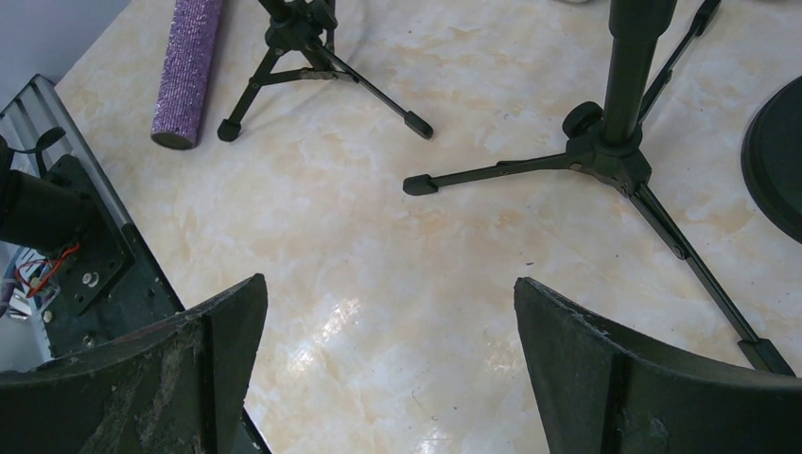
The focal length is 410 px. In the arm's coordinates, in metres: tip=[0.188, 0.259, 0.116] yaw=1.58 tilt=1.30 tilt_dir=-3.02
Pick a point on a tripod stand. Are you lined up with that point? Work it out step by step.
Tripod stand: at (302, 19)
Going straight down, the gripper lands at: (458, 332)
Error right in the picture ≈ -0.085 m
Error up in the picture ≈ 0.214 m
Picture right, in the arm's axes = (cos(yaw), sin(yaw)) = (cos(1.58), sin(1.58)) = (-0.009, 1.000)
Picture up, in the arm's axes = (-sin(yaw), cos(yaw)) = (-1.000, -0.009)
Move = error right × picture right + error up × picture up = -0.085 × (-0.009, 1.000) + 0.214 × (-1.000, -0.009) = (-0.213, -0.087) m
Goal = tip + move = (0.188, 0.259) + (-0.213, -0.087) = (-0.025, 0.172) m
Distance to move = √((-0.213)² + (-0.087)²) = 0.230 m
Lined up (within 0.02 m)? 0.230 ≥ 0.02, so no
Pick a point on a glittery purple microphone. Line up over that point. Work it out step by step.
Glittery purple microphone: at (199, 43)
Going straight down, the gripper lands at: (458, 332)
Error right in the picture ≈ -0.229 m
Error up in the picture ≈ 0.280 m
Picture right, in the arm's axes = (cos(yaw), sin(yaw)) = (cos(1.58), sin(1.58)) = (-0.009, 1.000)
Picture up, in the arm's axes = (-sin(yaw), cos(yaw)) = (-1.000, -0.009)
Move = error right × picture right + error up × picture up = -0.229 × (-0.009, 1.000) + 0.280 × (-1.000, -0.009) = (-0.278, -0.232) m
Goal = tip + move = (0.188, 0.259) + (-0.278, -0.232) = (-0.090, 0.027) m
Distance to move = √((-0.278)² + (-0.232)²) = 0.362 m
Lined up already (within 0.02 m)? 0.362 ≥ 0.02, so no
